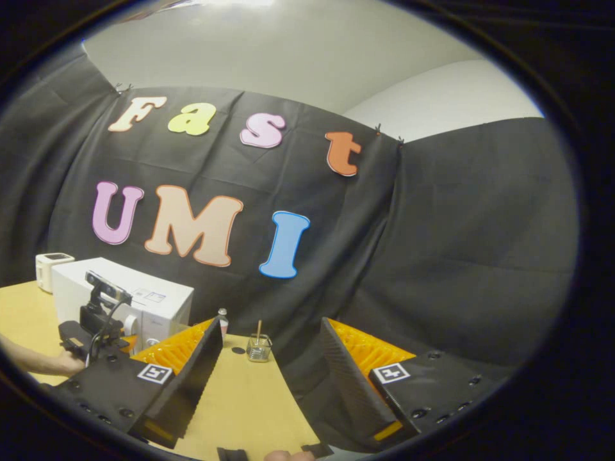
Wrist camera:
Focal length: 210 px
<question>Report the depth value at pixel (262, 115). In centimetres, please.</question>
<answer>around 80.0 cm</answer>
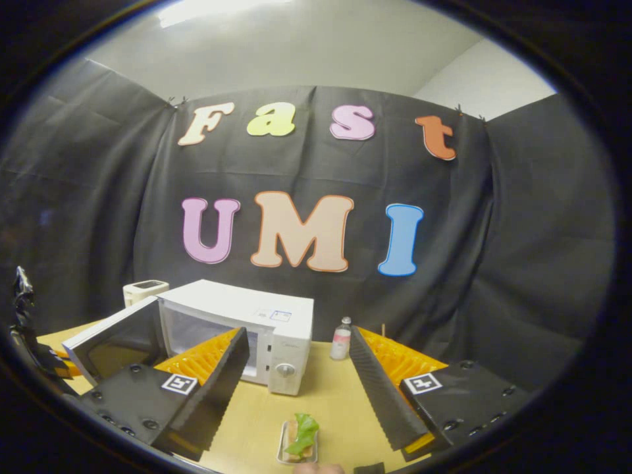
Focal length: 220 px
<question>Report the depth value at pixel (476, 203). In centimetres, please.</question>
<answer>around 70.4 cm</answer>
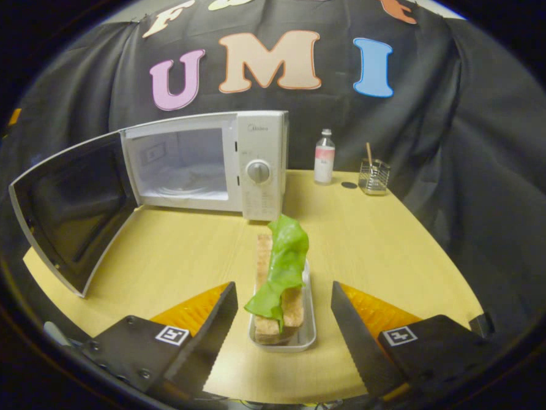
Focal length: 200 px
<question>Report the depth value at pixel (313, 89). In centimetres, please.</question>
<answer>around 55.8 cm</answer>
